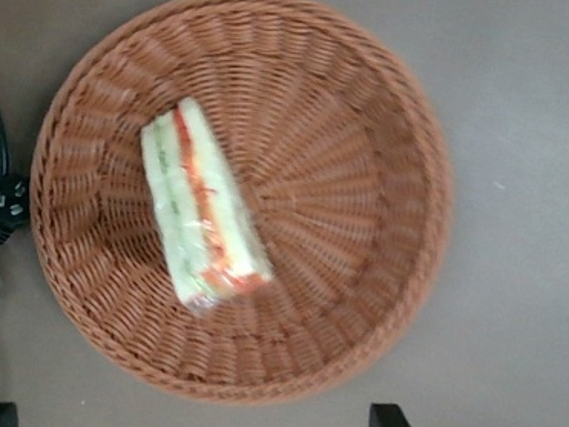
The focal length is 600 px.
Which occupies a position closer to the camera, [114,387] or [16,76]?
[16,76]

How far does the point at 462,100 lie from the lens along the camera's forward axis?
0.463 m

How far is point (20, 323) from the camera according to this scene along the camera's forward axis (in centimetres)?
47.9

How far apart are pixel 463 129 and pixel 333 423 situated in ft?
0.864

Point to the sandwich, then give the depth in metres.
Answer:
[201,221], 0.364 metres

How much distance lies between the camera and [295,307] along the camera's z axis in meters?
0.471

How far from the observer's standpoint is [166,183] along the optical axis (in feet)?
1.280

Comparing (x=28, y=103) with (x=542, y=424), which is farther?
(x=542, y=424)

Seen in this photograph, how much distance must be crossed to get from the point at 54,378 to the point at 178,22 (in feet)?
1.017

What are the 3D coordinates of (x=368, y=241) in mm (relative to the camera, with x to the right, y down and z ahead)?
(64, 22, 461)

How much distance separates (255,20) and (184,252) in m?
0.164

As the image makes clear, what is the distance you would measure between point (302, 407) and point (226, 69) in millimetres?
284

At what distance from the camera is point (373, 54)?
0.398 meters

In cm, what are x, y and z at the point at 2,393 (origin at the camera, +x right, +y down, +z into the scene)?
(-24.1, 15.4, 48.9)

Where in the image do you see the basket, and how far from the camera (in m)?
(362, 152), 0.449 m

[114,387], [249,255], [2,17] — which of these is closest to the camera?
[249,255]

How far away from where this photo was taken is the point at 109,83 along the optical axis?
1.342ft

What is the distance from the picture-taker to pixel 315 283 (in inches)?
18.56

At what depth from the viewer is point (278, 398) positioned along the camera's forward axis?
43.7 centimetres
